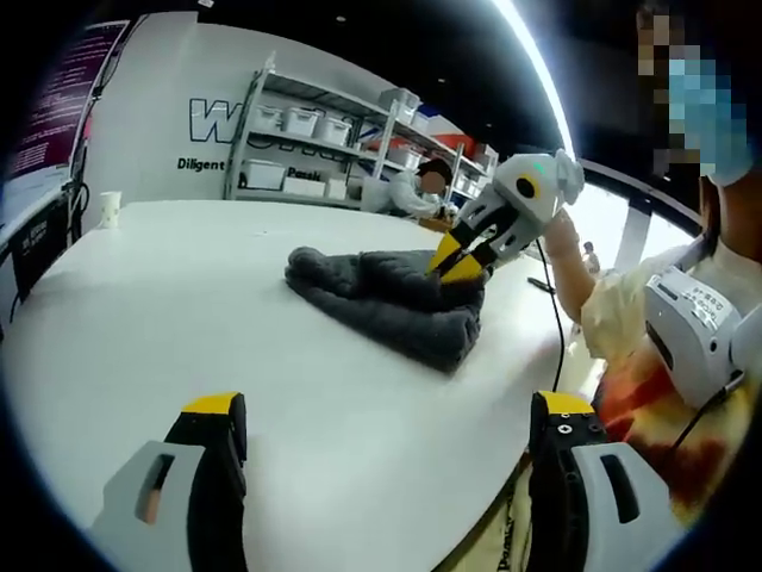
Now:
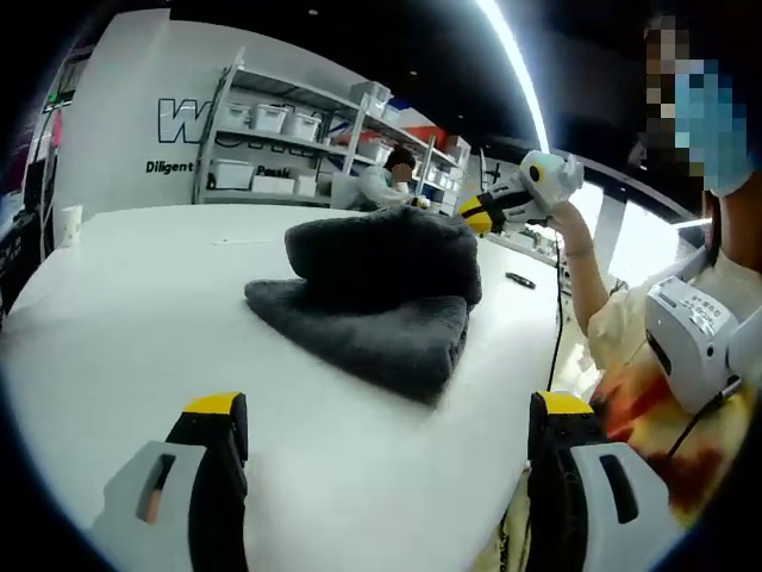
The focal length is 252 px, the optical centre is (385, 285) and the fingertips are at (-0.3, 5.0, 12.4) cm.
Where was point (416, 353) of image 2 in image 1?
[436, 324]
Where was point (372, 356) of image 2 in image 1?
[398, 328]
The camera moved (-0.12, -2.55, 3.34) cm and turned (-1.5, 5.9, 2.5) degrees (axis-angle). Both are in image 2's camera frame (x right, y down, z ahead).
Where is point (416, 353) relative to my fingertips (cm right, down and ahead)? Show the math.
Same point in image 1: (436, 324)
Lens distortion: small
With the camera's turn undone = (436, 324) rotated by (1.5, -5.9, -2.5) degrees = (411, 315)
Parallax in y = 315 - 353 = -38 px
Pixels from centre = 315 - 285 = 30 px
Depth = (focal length × move down - pixels from centre × move ahead) / parallax = (252 × (-2.55) - 30 × 3.34) / (-38) = (-642.6 - 100.2) / (-38) = -742.8 / (-38) = 19.5 cm
Right of the camera = (x - centre x) × depth / focal length = (416 - 385) × 19.5 / 252 = 2.4 cm
Down from the camera = (y - centre y) × depth / focal length = (353 - 285) × 19.5 / 252 = 5.3 cm
From the fingertips = (right, down, depth) - fingertips = (2.4, 5.3, 19.5) - (-0.3, 5.0, 12.4) = (2.7, 0.3, 7.1) cm
Is that point where the fingertips would close? no
